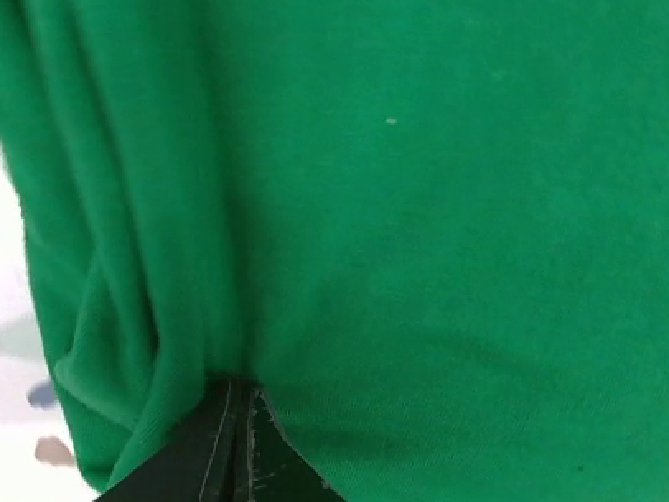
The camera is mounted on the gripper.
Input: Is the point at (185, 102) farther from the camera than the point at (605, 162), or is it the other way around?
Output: The point at (605, 162) is the more distant one.
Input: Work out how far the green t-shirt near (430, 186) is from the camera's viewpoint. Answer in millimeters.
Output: Estimated at 136 millimetres.
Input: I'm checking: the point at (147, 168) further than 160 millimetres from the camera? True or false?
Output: False
